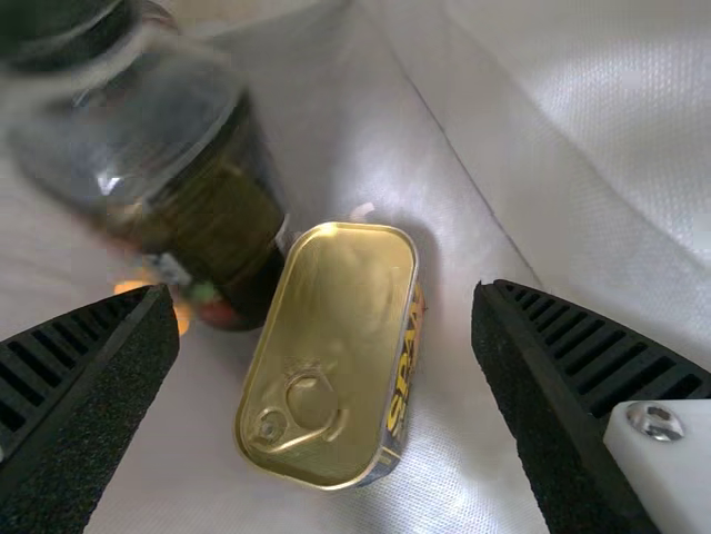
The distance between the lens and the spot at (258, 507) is 18.1 centimetres.
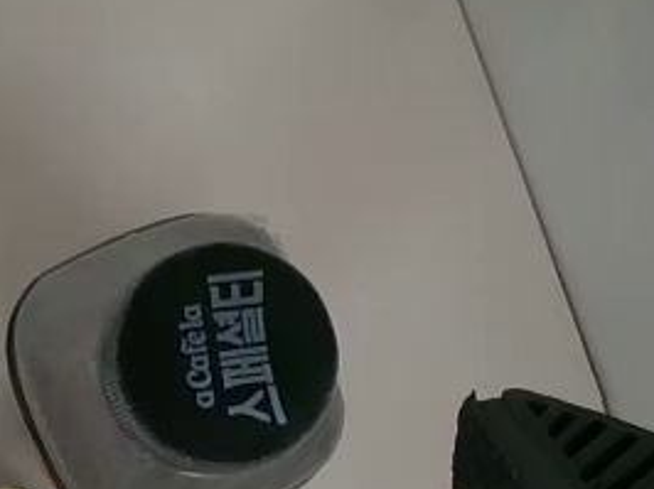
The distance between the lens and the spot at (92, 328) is 18.3 centimetres.
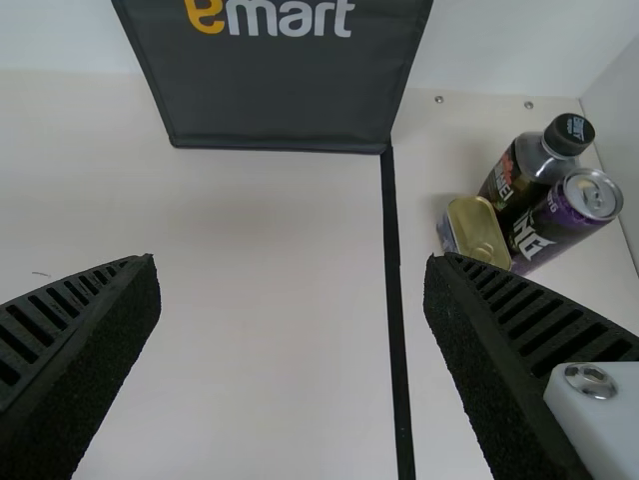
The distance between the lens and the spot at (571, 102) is 60.8 centimetres.
